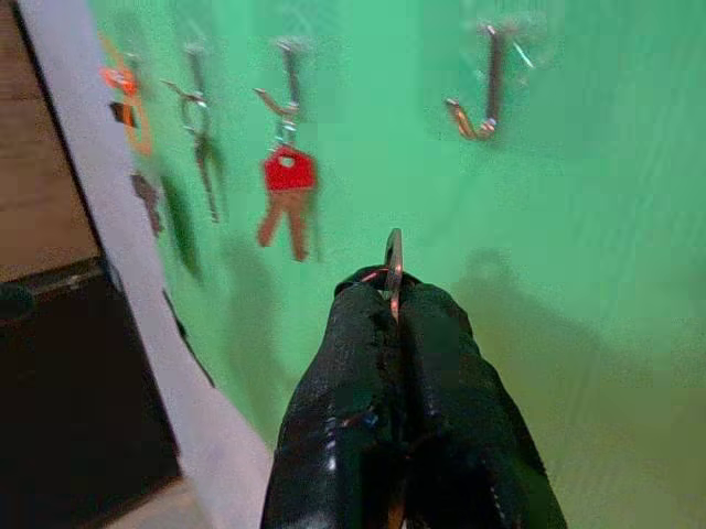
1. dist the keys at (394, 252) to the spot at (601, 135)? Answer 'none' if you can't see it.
Approx. 5.2 cm
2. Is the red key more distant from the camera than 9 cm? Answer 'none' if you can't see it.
Yes
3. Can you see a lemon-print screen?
No
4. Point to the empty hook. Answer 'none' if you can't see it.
(492, 88)
